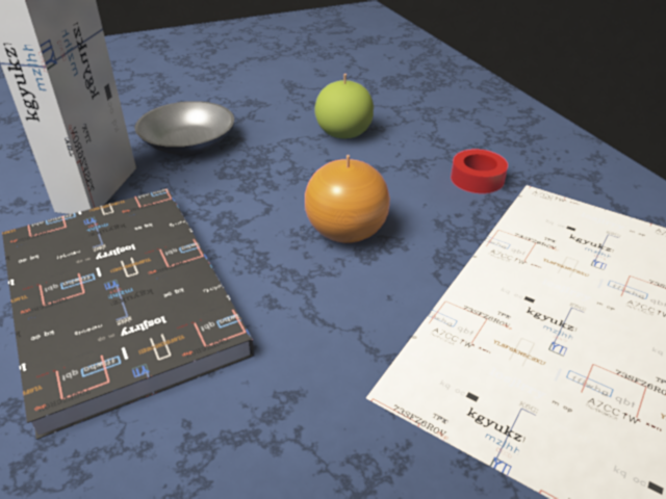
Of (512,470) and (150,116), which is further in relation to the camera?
(150,116)

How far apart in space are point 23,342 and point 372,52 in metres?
0.63

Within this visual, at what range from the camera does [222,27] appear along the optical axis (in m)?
0.92

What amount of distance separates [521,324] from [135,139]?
0.45 m

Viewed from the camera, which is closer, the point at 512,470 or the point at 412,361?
the point at 512,470

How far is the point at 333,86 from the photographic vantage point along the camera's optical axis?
1.965 feet

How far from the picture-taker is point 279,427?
348 mm

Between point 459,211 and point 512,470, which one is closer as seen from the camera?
point 512,470

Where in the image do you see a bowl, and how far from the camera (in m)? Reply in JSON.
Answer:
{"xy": [184, 127], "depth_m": 0.639}

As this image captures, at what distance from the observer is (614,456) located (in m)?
0.34

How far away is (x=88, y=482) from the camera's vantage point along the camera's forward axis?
0.32 metres

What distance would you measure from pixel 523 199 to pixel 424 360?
22.5 cm

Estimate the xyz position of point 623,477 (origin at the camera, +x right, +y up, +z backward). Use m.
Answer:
(0.162, -0.127, -0.326)

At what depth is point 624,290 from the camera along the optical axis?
1.458 feet

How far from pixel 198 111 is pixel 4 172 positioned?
20.9 centimetres

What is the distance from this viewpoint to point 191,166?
583 millimetres

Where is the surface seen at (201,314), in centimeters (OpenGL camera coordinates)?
(-9.1, -4.5, -39.6)

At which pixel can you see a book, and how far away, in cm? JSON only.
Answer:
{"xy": [114, 310], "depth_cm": 39.8}

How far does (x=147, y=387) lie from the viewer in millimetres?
361
